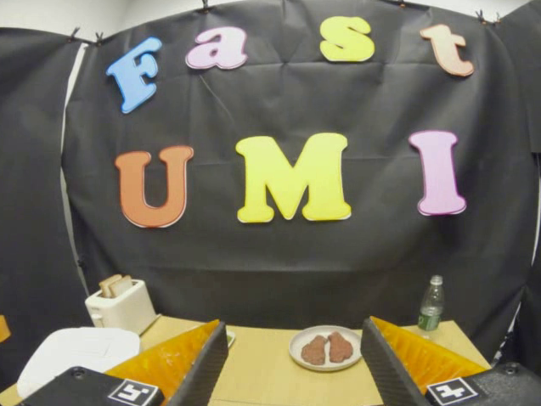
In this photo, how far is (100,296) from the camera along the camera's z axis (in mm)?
629

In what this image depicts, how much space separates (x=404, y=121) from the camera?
0.78 metres

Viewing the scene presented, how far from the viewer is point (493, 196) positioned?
2.281 feet

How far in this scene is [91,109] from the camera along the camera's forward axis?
0.80 metres

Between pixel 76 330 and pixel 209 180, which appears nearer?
pixel 76 330

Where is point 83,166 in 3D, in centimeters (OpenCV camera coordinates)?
(-68.1, -16.0, 80.7)

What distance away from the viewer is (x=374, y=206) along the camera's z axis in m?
0.78

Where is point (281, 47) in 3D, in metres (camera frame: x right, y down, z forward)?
(0.028, -0.647, 0.837)

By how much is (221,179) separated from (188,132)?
0.22 meters

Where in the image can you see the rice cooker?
(76,353)

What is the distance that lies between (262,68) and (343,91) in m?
0.30

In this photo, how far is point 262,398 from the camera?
16.78 inches

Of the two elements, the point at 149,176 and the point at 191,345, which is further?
the point at 149,176

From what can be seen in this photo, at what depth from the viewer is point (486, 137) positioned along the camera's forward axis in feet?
2.32

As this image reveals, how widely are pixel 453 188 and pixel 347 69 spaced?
0.58 m

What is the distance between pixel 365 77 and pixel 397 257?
694 mm

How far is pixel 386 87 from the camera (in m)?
0.79
